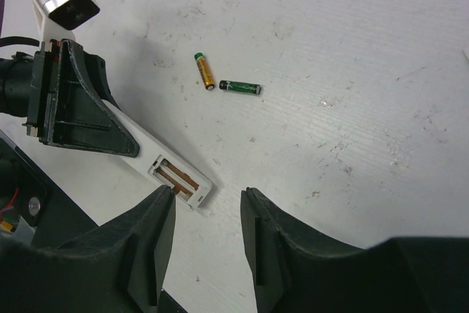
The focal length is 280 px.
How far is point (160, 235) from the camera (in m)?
0.111
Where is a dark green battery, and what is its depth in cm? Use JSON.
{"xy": [232, 86], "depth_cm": 28.7}
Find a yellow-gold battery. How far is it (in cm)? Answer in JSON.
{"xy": [206, 74], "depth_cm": 30.2}
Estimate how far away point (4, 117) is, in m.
0.519
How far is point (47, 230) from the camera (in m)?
0.425
